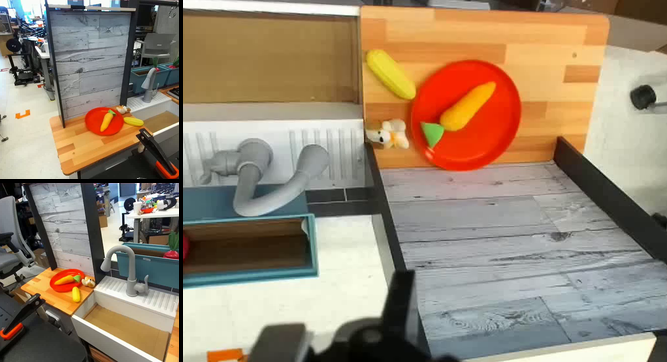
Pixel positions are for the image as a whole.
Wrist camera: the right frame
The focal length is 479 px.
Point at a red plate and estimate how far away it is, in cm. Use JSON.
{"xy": [500, 131], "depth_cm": 80.2}
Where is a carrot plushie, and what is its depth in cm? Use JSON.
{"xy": [467, 107], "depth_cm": 75.9}
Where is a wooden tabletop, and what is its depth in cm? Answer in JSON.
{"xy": [552, 58], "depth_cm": 77.1}
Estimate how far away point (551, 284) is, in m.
0.564
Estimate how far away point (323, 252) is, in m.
1.242
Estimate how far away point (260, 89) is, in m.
0.763
